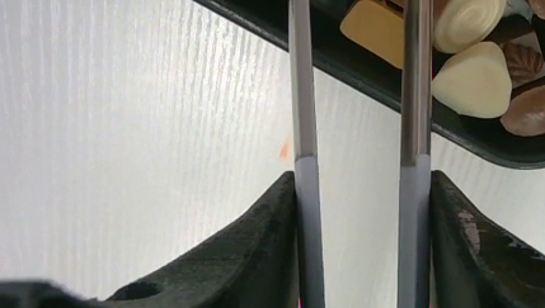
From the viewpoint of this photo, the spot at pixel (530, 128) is 8.5 in away.
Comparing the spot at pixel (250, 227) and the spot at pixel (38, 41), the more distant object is the spot at pixel (38, 41).
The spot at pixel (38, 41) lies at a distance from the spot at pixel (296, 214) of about 6.4 in.
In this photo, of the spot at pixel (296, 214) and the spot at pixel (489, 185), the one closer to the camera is the spot at pixel (296, 214).
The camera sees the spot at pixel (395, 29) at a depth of 7.9 in.
